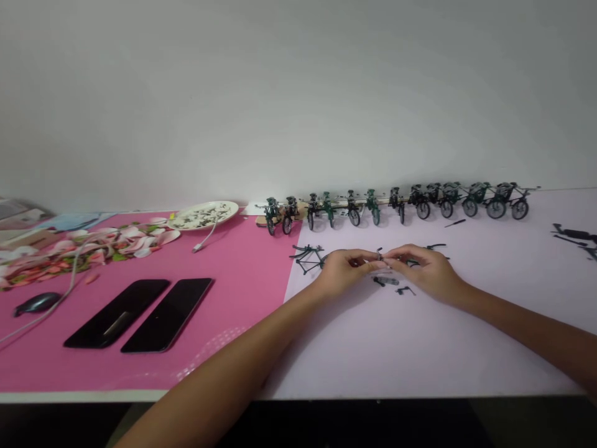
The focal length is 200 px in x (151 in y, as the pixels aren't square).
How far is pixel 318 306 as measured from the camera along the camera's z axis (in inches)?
11.44

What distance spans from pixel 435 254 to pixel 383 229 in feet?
0.74

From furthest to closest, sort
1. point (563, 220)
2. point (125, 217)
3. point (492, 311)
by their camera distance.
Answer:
point (125, 217) → point (563, 220) → point (492, 311)

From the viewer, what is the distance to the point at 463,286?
0.26m

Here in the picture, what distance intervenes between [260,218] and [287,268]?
0.30 metres

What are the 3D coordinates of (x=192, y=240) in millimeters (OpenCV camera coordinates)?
(-301, 65, 642)

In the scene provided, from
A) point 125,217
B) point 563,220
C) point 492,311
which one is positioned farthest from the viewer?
point 125,217

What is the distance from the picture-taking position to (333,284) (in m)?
0.30

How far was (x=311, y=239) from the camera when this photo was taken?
528 mm

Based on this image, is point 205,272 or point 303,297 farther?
point 205,272

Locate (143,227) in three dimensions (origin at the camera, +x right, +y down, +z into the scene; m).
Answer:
(-0.498, 0.017, 0.756)

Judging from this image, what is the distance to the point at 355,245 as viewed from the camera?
0.47 m

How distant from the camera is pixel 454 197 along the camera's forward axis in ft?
1.72

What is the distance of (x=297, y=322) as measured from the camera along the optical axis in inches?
11.13

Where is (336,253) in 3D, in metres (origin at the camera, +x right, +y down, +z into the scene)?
(0.067, 0.068, 0.336)

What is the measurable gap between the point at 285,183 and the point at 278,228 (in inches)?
19.39

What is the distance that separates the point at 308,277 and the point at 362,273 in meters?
0.14

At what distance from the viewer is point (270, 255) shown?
50.5 centimetres

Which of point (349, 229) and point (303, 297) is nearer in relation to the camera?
point (303, 297)

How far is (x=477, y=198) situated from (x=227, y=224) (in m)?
0.80

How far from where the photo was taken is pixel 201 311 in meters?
0.40

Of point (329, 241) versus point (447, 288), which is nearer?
point (447, 288)

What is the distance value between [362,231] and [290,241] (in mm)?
199
